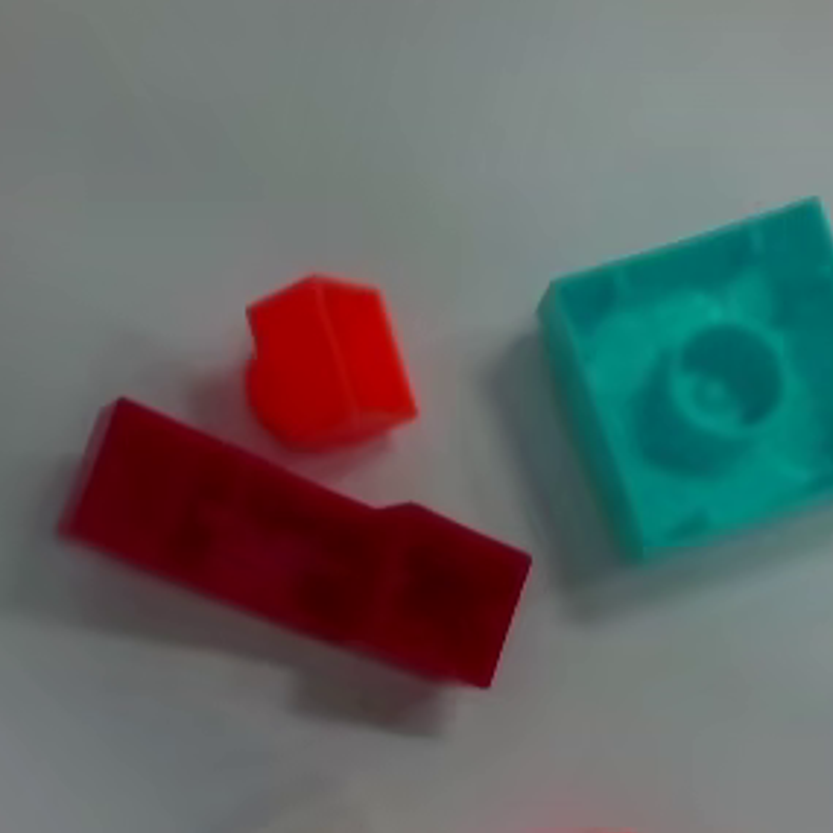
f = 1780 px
Query: In a mirrored copy of the camera image, which side of the dark red bar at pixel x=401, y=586 would the teal square block at pixel x=720, y=369 appear on: left or right? Format: JSON
Result: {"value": "left"}
Query: If the teal square block at pixel x=720, y=369 were slid sideways to the nearer side edge of the photo, which edge would it reach, left or right? Format: JSON
Result: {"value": "right"}
